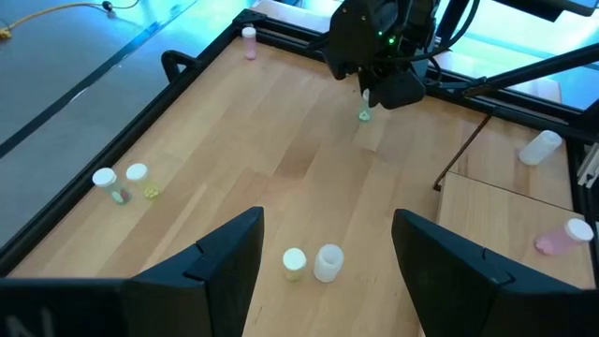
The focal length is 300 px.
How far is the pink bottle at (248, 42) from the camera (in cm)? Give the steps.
Actual span: about 6.4 cm
Edge pixels: (248, 27), (248, 59)
Span in pixels = 59 - 27 = 32 px
Distance from the camera = focal length * actual span / span in pixels = 300 * 6.4 / 32 = 60.0 cm
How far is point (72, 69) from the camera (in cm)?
188.9
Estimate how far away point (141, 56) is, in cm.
199.6
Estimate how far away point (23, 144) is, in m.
1.561
